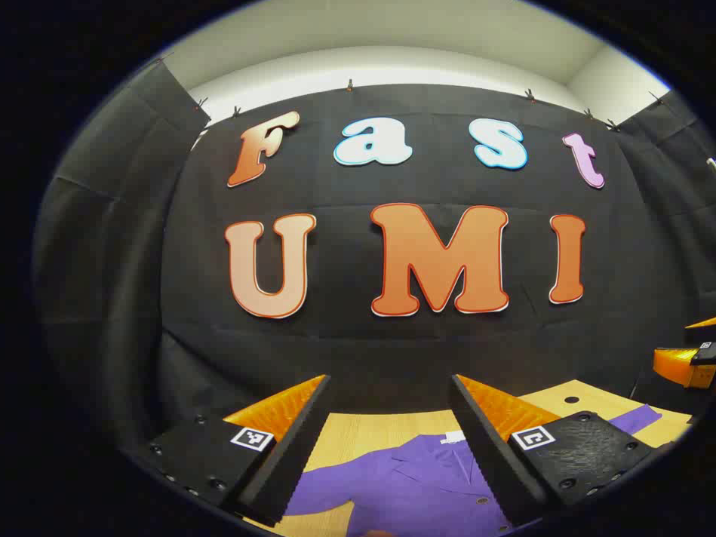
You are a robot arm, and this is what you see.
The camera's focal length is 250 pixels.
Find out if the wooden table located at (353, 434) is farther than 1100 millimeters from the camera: No
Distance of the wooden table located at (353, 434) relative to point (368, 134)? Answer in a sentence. Going straight from point (368, 134) to the wooden table located at (353, 434) covers 1034 millimeters.
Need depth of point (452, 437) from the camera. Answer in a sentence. In this image, the depth of point (452, 437) is roughly 451 millimeters.
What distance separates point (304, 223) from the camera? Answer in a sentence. The photo places point (304, 223) at a depth of 674 millimeters.
